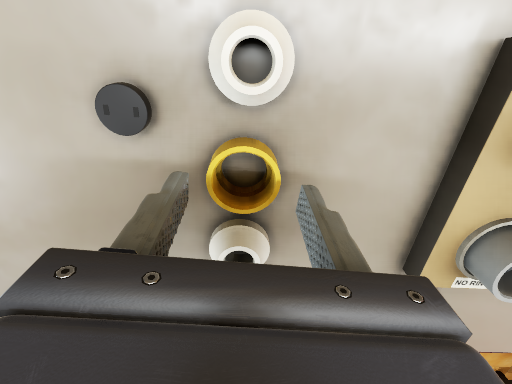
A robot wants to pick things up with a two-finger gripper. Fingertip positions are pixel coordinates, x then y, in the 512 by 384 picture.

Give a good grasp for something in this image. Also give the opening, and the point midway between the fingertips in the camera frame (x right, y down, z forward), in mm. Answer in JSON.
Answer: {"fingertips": [[204, 95], [305, 23]], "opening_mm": 72, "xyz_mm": [-2, -79, 161]}

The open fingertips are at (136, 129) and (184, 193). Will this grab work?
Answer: No

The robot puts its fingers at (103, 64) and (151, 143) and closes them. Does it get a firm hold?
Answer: Yes

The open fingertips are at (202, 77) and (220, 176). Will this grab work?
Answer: No

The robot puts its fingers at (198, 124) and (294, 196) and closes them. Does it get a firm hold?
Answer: Yes

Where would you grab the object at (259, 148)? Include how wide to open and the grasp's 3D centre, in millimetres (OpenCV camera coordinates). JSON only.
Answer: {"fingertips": [[194, 168], [293, 171]], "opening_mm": 73, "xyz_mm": [-8, -16, 195]}

